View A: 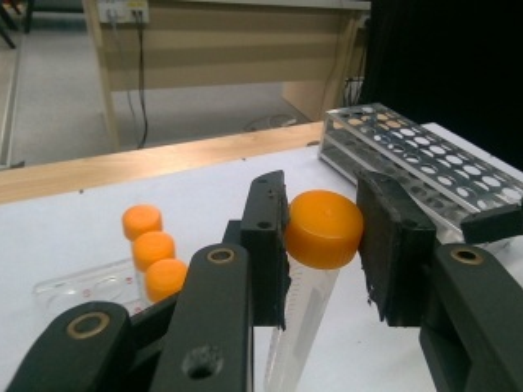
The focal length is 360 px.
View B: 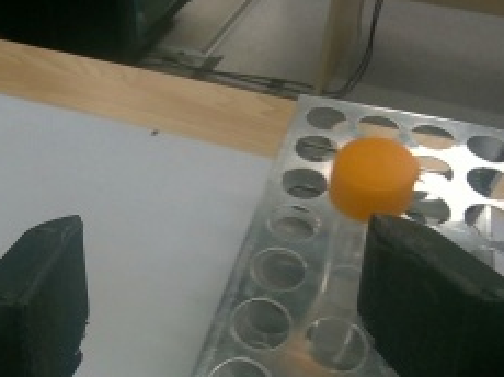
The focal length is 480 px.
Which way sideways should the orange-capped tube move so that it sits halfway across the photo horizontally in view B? left
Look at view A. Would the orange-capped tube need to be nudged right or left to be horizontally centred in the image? right
